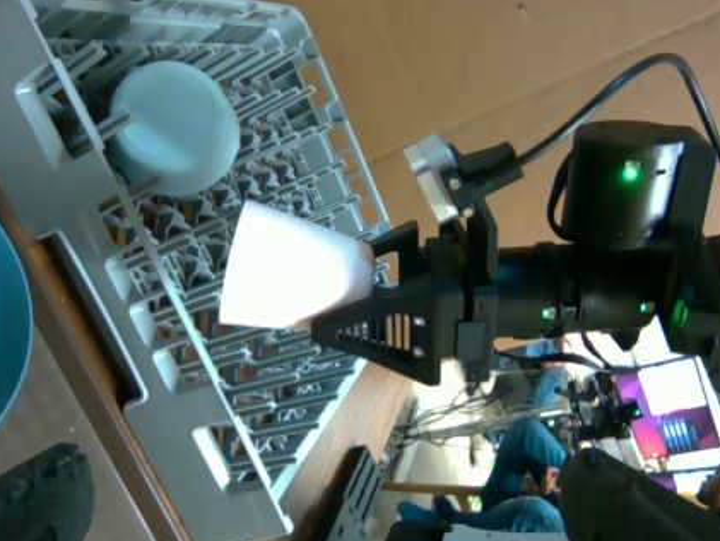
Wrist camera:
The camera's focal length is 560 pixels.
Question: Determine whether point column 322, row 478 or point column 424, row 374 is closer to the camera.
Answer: point column 424, row 374

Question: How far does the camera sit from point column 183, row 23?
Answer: 57.8 cm

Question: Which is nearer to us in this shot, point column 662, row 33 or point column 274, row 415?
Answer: point column 274, row 415

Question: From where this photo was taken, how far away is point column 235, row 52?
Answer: 67.6 cm

